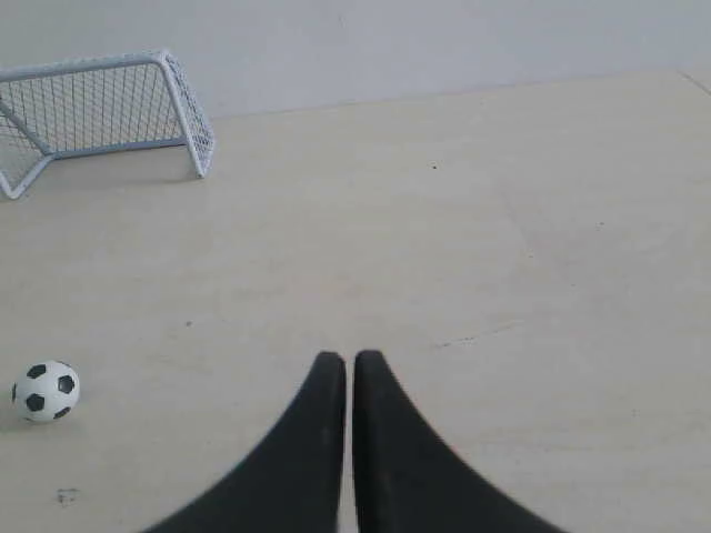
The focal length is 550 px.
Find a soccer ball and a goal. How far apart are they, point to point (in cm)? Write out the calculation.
Soccer ball: at (44, 391), depth ≈ 31.3 cm
Goal: at (101, 111), depth ≈ 63.9 cm
Difference in the image plane ≈ 26.5 cm
Depth difference = 63.9 − 31.3 = 32.6 cm
Distance = √(difference in the image plane² + depth difference²) = √(26.5² + 32.6²) = 42.0 cm
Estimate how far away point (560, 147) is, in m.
0.524
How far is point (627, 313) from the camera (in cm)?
34.5
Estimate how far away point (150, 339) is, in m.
0.379
